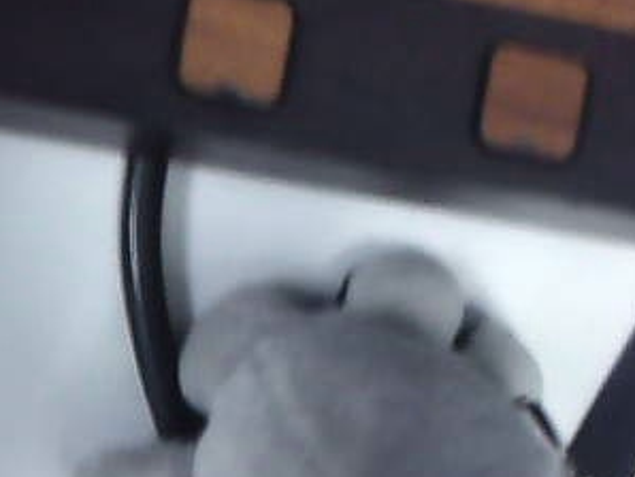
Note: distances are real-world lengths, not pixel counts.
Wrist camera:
Euclidean the spot at 54,152–the spot at 199,409 = 0.049 meters
camera range to the spot at 212,299 = 0.167 meters
distance the spot at 143,133 to the spot at 525,94 = 0.054 meters
the spot at 525,94 depth (from camera) = 0.137 meters
the spot at 143,133 camera distance = 0.137 meters
